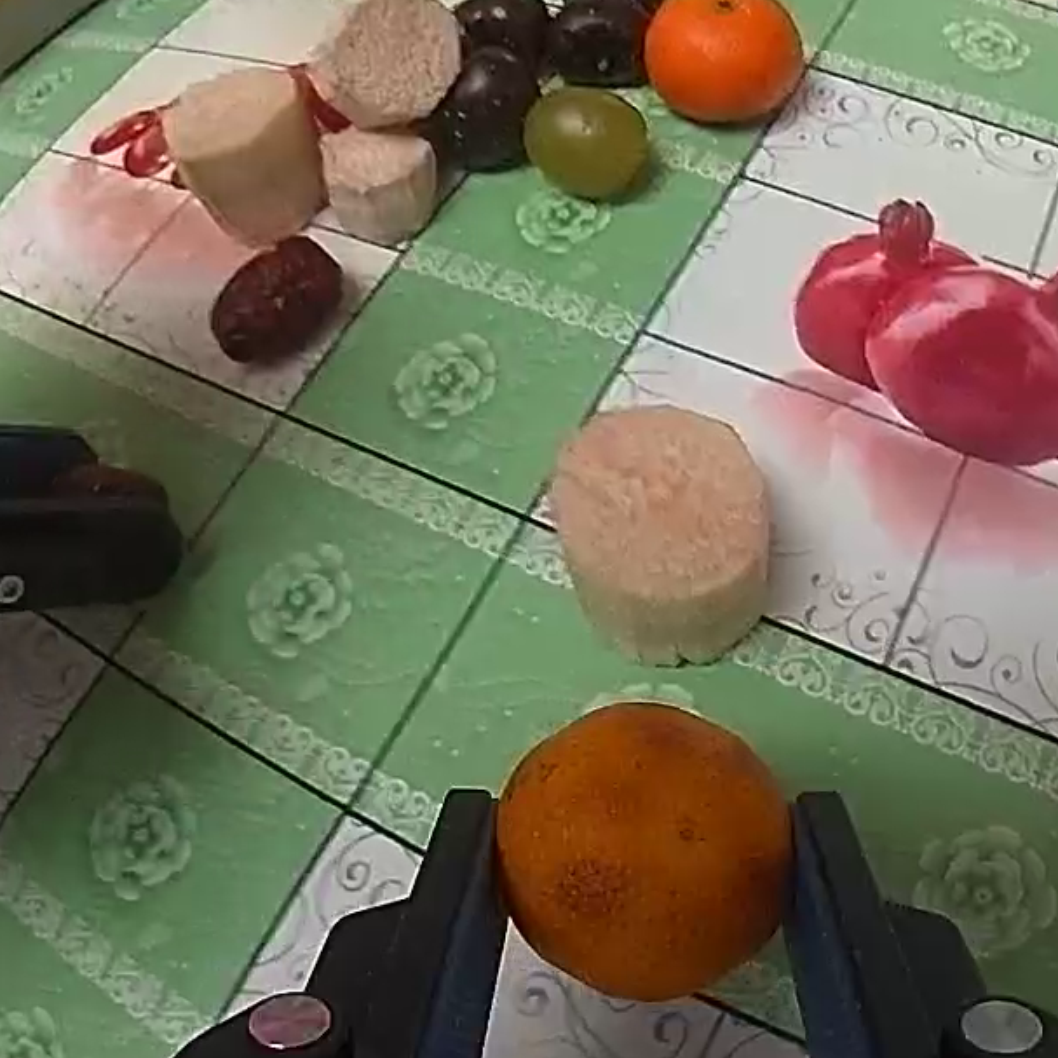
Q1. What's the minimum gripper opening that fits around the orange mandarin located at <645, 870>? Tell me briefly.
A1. Best guess: 2.9 cm.

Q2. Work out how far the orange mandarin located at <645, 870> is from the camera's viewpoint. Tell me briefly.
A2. 9.7 cm.

